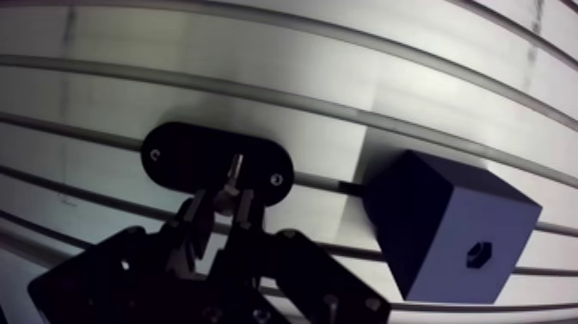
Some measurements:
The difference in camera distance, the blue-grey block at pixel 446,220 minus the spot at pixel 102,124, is -53 millimetres.
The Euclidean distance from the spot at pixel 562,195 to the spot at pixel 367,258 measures 204 millimetres.
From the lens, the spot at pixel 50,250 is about 247 millimetres away.
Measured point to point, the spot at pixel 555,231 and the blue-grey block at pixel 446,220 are 212 millimetres apart.
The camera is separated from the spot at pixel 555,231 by 246 millimetres.
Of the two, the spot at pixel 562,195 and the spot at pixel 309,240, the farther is the spot at pixel 562,195.
